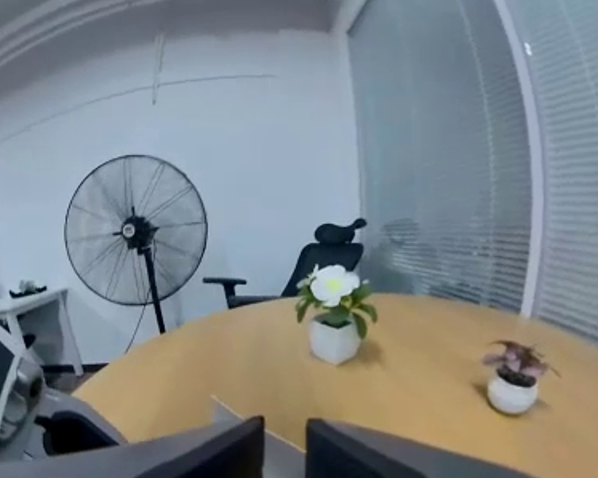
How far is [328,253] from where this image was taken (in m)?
1.291

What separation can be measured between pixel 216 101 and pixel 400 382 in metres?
1.917

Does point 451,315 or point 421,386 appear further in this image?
point 451,315

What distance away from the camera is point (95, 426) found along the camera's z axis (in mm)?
132

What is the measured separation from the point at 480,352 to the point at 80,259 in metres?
1.632

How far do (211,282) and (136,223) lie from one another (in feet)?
1.668

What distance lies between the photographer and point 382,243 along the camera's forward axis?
1.320 metres

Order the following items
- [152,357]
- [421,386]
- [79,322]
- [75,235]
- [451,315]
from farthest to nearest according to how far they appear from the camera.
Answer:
1. [79,322]
2. [75,235]
3. [451,315]
4. [152,357]
5. [421,386]

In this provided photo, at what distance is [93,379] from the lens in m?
0.281

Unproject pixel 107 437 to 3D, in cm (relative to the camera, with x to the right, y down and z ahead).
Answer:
(-17.6, 16.7, 12.9)

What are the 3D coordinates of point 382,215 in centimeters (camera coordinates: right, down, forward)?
(46.3, -14.3, 131.7)

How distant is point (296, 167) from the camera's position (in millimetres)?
1639

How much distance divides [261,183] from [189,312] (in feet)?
3.376

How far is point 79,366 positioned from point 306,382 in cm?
218.8

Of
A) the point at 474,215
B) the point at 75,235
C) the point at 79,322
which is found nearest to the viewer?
the point at 474,215

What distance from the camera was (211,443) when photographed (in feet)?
0.200

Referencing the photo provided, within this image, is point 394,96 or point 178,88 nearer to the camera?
point 394,96

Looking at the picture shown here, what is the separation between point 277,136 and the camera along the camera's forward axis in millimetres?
1639

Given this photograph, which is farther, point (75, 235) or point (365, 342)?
point (75, 235)

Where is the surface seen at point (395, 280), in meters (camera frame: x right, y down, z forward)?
(0.507, 0.202, 1.190)

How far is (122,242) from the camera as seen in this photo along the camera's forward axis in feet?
3.563

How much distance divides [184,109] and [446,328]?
1947mm

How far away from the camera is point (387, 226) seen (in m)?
1.277
